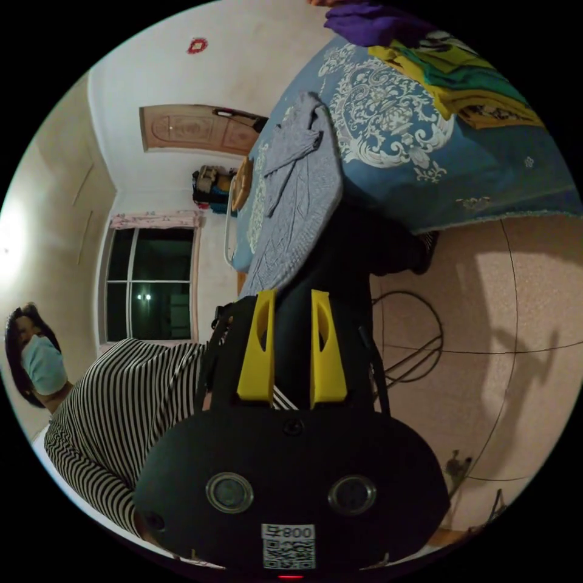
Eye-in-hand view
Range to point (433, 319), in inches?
roughly 28.6 inches

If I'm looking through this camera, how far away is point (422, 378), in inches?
roughly 29.2 inches

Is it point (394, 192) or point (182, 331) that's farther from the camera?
point (182, 331)

